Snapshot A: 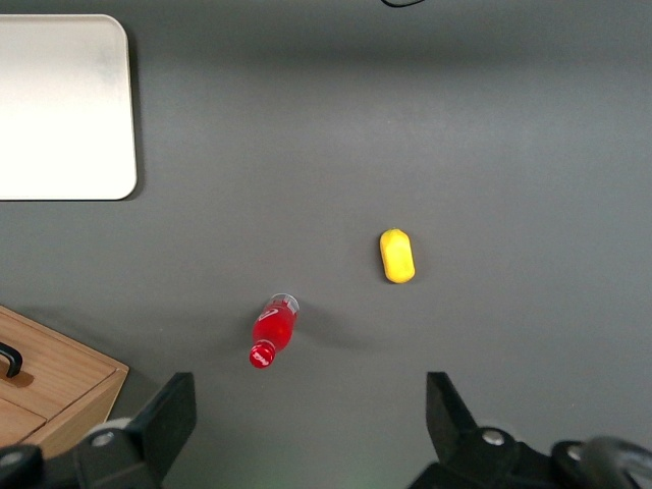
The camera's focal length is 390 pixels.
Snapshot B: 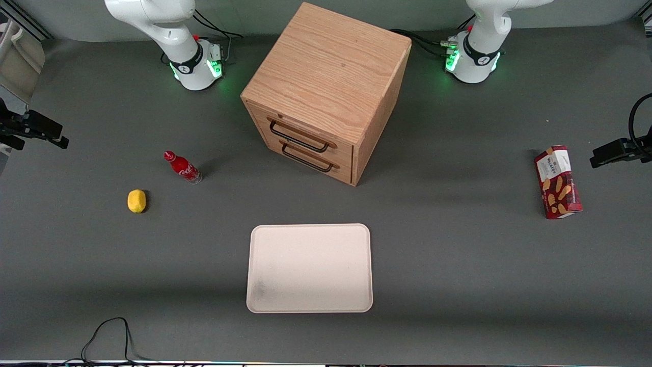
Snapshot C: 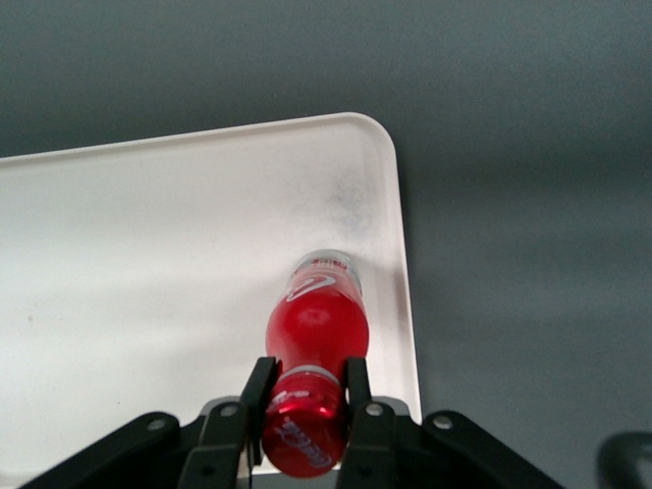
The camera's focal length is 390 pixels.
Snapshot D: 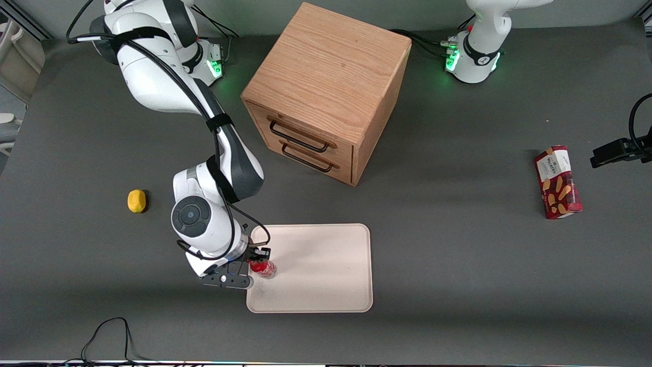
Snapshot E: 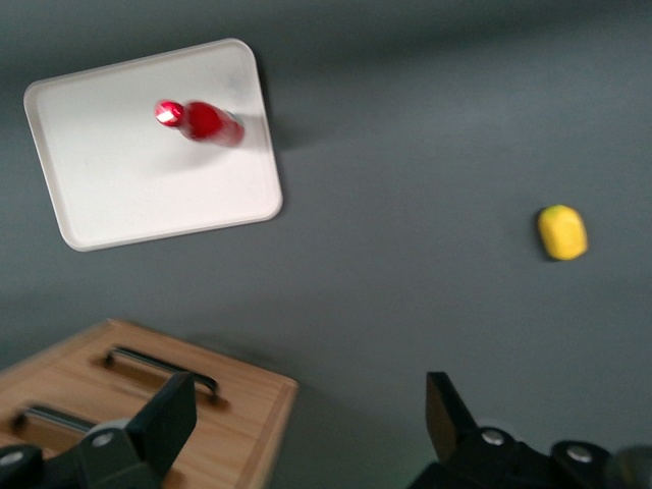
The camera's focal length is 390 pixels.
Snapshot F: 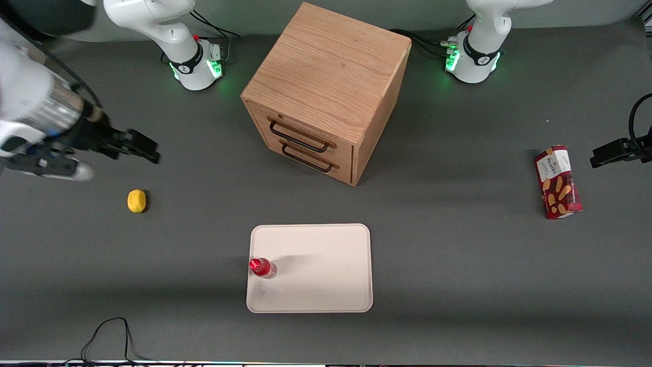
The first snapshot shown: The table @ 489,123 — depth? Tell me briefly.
Around 58.9 cm.
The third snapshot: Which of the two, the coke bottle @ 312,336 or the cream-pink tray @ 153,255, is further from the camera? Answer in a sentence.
The cream-pink tray is further away.
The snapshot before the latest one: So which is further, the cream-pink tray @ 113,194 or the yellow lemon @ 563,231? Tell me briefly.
The cream-pink tray, by depth.
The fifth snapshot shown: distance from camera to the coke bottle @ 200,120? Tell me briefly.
Roughly 45.3 cm from the viewpoint.
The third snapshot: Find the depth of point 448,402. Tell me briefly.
Roughly 30.1 cm.
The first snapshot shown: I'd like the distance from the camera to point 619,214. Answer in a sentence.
The depth is 60.7 cm.
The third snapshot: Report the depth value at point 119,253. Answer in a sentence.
I'd say 30.8 cm.
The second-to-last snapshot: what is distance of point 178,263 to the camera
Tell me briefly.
Estimated at 64.1 cm.
